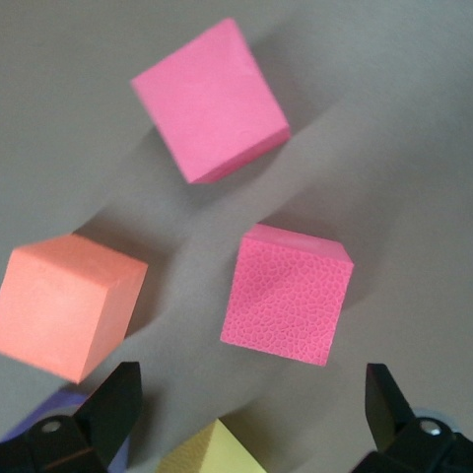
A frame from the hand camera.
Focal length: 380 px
Question: Which way along the image's horizontal axis does the yellow block located at (213, 450) need to go to meet the red block located at (69, 290)? Reply with left or right.
Answer: Left

Question: Toward the yellow block located at (213, 450) in the image: is the red block located at (69, 290) moved up or down?
Answer: Down

Question: In this image, would the pale pink block located at (207, 98) be right or left of the red block located at (69, 290)?
Answer: Right

Question: To get to the pale pink block located at (207, 98), does the yellow block located at (213, 450) need to travel up or down in the frame?
Answer: Up

